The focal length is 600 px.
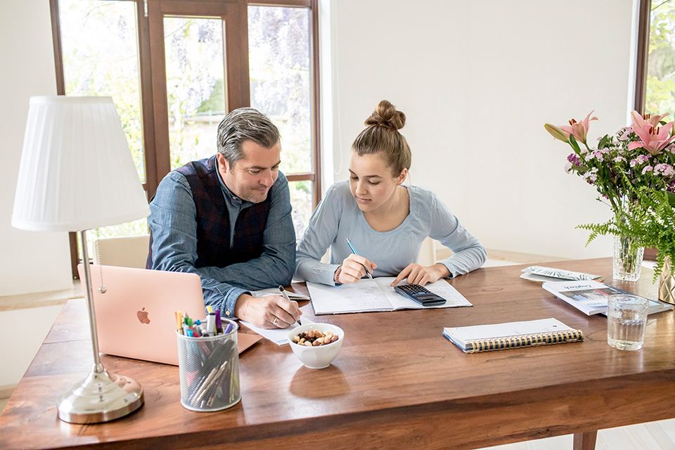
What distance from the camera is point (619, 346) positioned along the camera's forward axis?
4.66 feet

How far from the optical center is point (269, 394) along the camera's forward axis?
118 cm

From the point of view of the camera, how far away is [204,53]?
10.4ft

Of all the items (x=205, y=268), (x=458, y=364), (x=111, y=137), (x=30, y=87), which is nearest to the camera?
(x=111, y=137)

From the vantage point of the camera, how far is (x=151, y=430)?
1050 millimetres

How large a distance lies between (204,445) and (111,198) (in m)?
0.46

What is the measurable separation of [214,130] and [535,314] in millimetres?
2170

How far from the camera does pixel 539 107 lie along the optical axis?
3.34 m

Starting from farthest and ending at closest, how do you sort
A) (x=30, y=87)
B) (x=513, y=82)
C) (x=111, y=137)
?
(x=513, y=82), (x=30, y=87), (x=111, y=137)

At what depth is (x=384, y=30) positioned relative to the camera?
10.7 ft

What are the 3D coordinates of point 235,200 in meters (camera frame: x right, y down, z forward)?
(-0.31, -0.08, 1.83)

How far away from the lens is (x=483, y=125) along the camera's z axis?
3.52m

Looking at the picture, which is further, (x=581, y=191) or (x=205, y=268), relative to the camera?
(x=581, y=191)

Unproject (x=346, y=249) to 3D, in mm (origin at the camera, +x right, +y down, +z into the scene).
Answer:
(31, 86, 2125)

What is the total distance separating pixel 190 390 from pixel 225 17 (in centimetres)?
250

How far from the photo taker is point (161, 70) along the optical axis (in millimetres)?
3092

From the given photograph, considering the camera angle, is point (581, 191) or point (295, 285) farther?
point (581, 191)

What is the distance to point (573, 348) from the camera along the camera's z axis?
4.66ft

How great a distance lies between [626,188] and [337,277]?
35.4 inches

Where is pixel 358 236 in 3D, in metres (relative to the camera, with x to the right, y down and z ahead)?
(0.07, 0.04, 2.09)

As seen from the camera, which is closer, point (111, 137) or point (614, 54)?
point (111, 137)

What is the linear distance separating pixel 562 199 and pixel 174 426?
2.79 m

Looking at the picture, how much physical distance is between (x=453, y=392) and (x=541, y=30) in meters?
2.64
